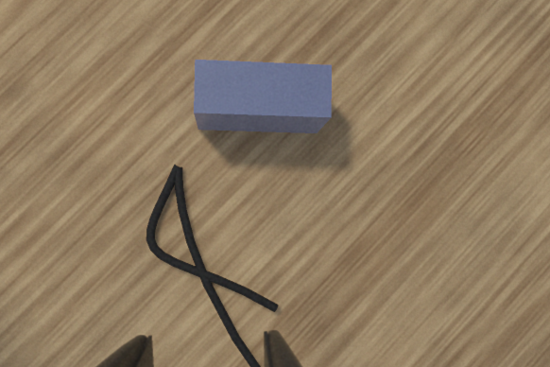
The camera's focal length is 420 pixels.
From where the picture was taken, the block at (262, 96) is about 237 mm away.
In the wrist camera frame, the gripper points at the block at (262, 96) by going up.
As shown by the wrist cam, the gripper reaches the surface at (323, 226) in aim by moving up.
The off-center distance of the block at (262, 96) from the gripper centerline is 23 mm to the right.
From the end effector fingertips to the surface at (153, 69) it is 208 mm.
